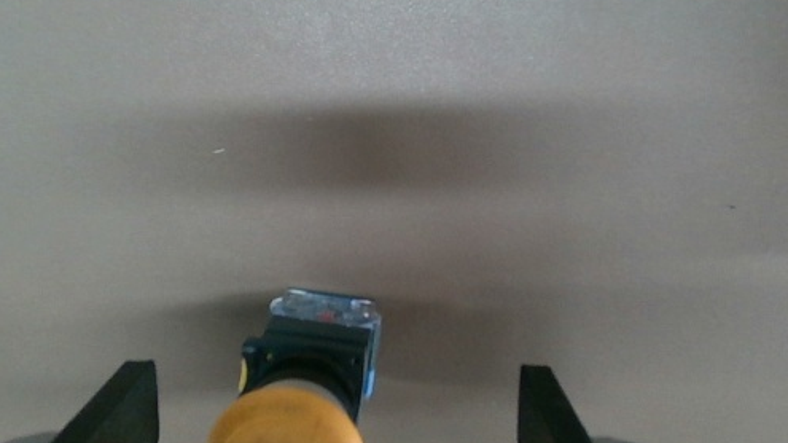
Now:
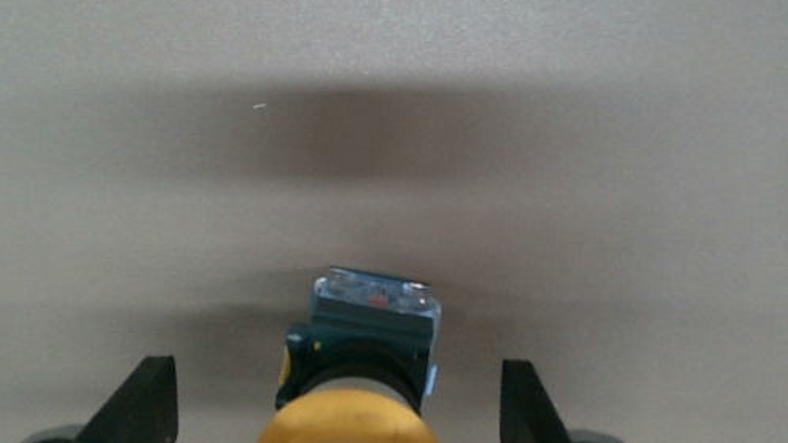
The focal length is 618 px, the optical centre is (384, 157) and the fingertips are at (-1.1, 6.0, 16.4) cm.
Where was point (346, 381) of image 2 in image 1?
[286, 382]
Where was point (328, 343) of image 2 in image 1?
[278, 353]
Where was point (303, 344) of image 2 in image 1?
[256, 355]
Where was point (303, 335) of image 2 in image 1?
[257, 347]
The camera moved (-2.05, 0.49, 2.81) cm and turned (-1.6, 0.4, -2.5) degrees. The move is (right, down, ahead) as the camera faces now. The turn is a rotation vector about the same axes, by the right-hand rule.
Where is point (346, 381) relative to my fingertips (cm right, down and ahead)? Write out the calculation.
Same point in image 1: (286, 382)
Lens distortion: small
Corrected for the turn = (286, 382) rotated by (1.6, -0.4, 2.5) degrees = (273, 358)
Shift in x = 273 − 346 = -73 px
Pixels from centre = 273 − 384 = -111 px
Depth = (focal length × move right − pixels from centre × move ahead) ÷ shift = (618 × (-2.05) − (-111) × 2.81) ÷ (-73) = (-1266.9 − (-311.91)) ÷ (-73) = -954.99 ÷ (-73) = 13.1 cm
Right of the camera = (x − centre x) × depth ÷ focal length = (346 − 384) × 13.1 ÷ 618 = -0.8 cm
Down from the camera = (y − centre y) × depth ÷ focal length = (381 − 157) × 13.1 ÷ 618 = 4.7 cm
Offset = (right, down, depth) − fingertips = (-0.8, 4.7, 13.1) − (-1.1, 6.0, 16.4) = (0.3, -1.3, -3.3) cm
Between the fingers? maybe
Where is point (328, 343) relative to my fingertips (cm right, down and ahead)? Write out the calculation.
Same point in image 1: (278, 353)
Lens distortion: small
Corrected for the turn = (278, 353) rotated by (1.6, -0.4, 2.5) degrees = (266, 330)
Shift in x = 266 − 328 = -62 px
Pixels from centre = 266 − 384 = -118 px
Depth = (focal length × move right − pixels from centre × move ahead) ÷ shift = (618 × (-2.05) − (-118) × 2.81) ÷ (-62) = (-1266.9 − (-331.58)) ÷ (-62) = -935.32 ÷ (-62) = 15.1 cm
Right of the camera = (x − centre x) × depth ÷ focal length = (328 − 384) × 15.1 ÷ 618 = -1.4 cm
Down from the camera = (y − centre y) × depth ÷ focal length = (343 − 157) × 15.1 ÷ 618 = 4.5 cm
Offset = (right, down, depth) − fingertips = (-1.4, 4.5, 15.1) − (-1.1, 6.0, 16.4) = (-0.3, -1.5, -1.3) cm
Between the fingers? maybe
